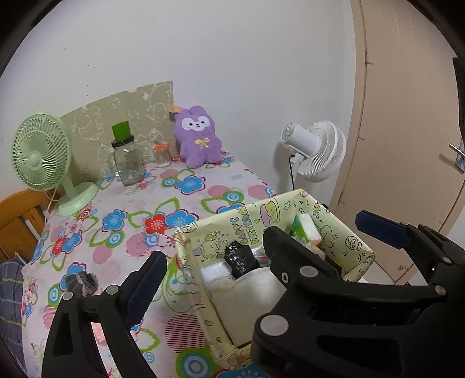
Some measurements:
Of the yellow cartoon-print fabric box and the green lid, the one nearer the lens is the yellow cartoon-print fabric box.
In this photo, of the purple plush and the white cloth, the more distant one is the purple plush.
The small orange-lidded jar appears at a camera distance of 52.2 centimeters.
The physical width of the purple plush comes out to 12.4 centimeters.
